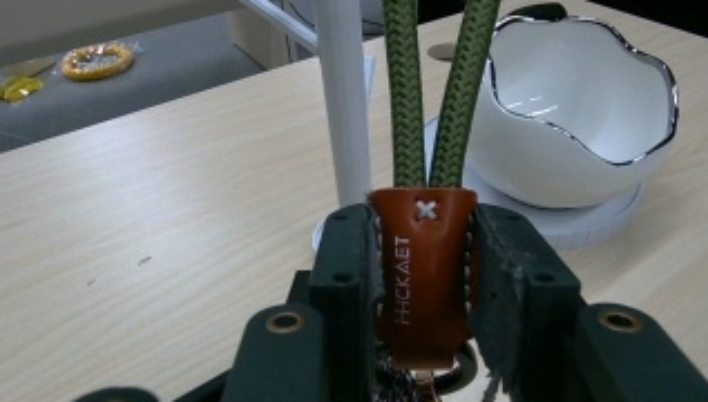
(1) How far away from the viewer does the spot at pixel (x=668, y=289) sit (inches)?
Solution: Somewhere near 11.0 in.
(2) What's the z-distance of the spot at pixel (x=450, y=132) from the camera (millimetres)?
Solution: Somewhere near 90 mm.
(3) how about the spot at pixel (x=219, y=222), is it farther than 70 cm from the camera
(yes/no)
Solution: No.
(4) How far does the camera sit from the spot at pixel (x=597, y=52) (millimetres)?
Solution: Around 320 mm.
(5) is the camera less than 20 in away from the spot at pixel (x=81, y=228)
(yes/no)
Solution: Yes.
